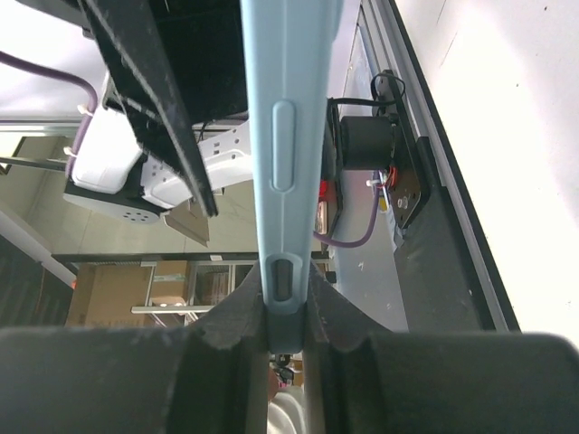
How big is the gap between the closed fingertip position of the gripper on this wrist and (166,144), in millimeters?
74

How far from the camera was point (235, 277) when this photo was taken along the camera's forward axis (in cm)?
286.1

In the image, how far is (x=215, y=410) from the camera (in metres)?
0.05

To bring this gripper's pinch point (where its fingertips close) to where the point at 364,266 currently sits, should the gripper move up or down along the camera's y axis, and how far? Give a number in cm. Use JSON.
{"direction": "down", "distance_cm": 6.2}

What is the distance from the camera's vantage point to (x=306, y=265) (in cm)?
9.0

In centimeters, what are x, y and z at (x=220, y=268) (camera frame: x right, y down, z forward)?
(-56.1, 42.9, 290.1)

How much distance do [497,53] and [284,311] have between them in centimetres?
23.9

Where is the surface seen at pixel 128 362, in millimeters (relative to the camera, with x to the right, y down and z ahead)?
(-15, 13, 32)

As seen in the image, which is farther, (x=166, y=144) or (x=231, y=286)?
(x=231, y=286)

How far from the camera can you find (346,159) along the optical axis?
398mm

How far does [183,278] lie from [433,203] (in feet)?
8.64

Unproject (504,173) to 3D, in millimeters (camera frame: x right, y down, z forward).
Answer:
(142, -29, 228)

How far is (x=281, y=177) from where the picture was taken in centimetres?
7.2

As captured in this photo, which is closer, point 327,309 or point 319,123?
point 319,123

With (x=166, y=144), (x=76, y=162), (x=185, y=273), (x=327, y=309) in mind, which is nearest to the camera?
(x=327, y=309)

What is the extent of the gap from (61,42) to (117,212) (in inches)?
14.48

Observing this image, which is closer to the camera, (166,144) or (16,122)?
(166,144)

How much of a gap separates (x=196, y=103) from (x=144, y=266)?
293.8 cm

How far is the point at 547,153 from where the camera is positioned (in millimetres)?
191

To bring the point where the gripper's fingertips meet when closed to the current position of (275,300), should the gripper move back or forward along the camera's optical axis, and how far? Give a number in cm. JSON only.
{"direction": "back", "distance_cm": 5.3}

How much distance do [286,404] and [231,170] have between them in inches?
31.88

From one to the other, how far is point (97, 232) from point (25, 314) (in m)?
0.78

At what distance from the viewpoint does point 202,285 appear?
2851 millimetres

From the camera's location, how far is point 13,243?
2.56 metres

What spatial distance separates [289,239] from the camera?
8.3 centimetres

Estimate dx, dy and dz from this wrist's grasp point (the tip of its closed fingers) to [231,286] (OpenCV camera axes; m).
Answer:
(-0.460, 0.541, 2.687)

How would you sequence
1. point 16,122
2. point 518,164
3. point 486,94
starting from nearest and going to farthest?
1. point 518,164
2. point 486,94
3. point 16,122
